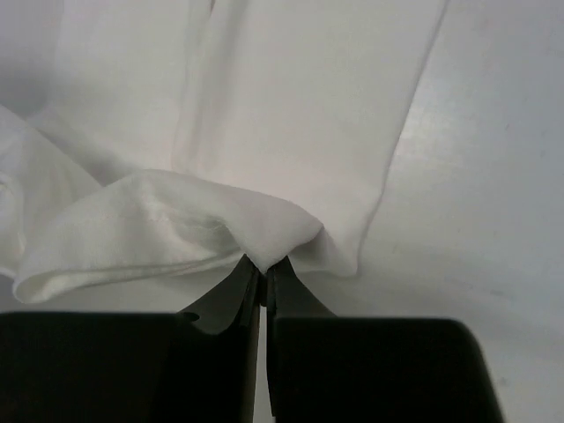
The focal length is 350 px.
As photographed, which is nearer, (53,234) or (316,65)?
(53,234)

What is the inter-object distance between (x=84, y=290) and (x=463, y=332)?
0.275m

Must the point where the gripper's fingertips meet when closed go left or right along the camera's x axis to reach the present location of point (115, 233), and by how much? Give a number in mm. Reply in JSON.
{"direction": "left", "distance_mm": 60}

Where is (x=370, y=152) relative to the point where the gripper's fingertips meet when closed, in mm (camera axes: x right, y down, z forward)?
(57, -53, 50)

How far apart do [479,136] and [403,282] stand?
9.1cm

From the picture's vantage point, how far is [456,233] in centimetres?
19.2

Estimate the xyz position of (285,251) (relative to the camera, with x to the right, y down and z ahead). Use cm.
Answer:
(0.1, 1.3, 13.0)

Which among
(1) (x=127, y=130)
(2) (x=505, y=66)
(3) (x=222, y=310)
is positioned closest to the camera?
(3) (x=222, y=310)

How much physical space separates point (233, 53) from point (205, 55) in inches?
0.72

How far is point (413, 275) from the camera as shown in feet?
0.650

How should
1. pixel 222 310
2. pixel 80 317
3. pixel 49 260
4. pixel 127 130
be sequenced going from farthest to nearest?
pixel 127 130 → pixel 49 260 → pixel 222 310 → pixel 80 317

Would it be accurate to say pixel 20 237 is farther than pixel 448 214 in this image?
No

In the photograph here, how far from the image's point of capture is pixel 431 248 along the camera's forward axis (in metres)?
0.195

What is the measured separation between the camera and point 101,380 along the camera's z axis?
3.0 cm

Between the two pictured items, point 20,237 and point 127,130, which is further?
point 127,130

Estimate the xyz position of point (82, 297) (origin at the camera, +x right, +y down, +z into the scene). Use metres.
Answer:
(-0.148, 0.060, 0.253)

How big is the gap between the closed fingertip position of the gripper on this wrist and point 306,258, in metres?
0.063

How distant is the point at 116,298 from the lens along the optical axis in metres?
0.245

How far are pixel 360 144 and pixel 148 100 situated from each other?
141 mm

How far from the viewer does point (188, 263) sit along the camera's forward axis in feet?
0.479

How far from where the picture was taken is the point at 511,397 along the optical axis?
0.191 m

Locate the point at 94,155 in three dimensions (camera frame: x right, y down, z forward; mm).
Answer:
(-130, -43, 238)

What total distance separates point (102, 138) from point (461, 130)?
227 millimetres

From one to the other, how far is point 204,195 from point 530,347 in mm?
192

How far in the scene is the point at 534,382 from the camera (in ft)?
0.617

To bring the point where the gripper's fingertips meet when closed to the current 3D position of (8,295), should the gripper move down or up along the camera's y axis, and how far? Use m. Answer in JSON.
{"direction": "down", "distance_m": 0.045}

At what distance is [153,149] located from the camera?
22.8 centimetres
